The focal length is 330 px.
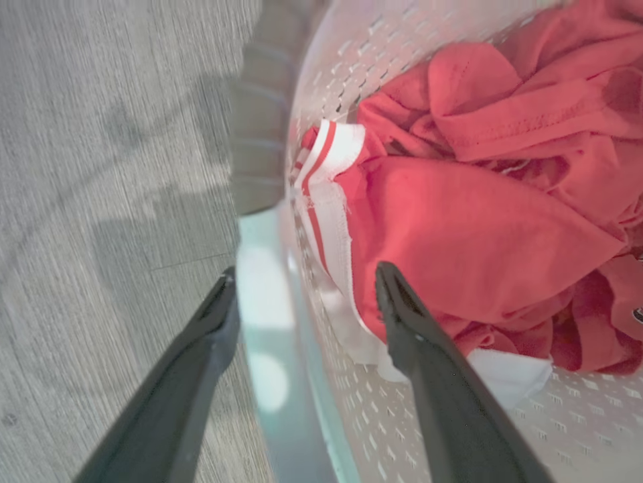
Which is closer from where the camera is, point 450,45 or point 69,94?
point 450,45

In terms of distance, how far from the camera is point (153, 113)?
0.646 feet

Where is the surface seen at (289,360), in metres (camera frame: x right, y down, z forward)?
(-0.007, 0.025, 0.068)

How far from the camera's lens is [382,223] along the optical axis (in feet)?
0.55

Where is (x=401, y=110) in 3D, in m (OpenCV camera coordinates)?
(0.041, -0.067, 0.167)

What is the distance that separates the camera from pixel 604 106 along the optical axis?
15.2 cm

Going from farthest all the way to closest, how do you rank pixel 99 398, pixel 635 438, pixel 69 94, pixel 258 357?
1. pixel 99 398
2. pixel 69 94
3. pixel 635 438
4. pixel 258 357

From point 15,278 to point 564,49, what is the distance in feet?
1.11

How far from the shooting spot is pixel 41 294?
0.676ft

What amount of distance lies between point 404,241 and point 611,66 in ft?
0.44

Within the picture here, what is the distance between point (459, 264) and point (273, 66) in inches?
5.79

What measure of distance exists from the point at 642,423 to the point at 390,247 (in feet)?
0.51

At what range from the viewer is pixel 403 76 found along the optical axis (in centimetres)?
16.3

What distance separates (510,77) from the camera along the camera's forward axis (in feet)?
0.51

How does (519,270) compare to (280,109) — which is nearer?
(280,109)

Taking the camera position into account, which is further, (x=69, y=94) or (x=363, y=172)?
(x=69, y=94)

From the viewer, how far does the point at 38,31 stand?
179 mm

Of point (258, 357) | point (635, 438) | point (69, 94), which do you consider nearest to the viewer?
point (258, 357)

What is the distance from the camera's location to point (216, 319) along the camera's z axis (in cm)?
8.1

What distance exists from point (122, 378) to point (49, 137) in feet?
0.53

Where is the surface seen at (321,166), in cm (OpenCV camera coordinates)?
(0.0, -3.4, 14.7)

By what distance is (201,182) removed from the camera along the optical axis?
0.21 meters

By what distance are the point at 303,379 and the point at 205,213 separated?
166 millimetres
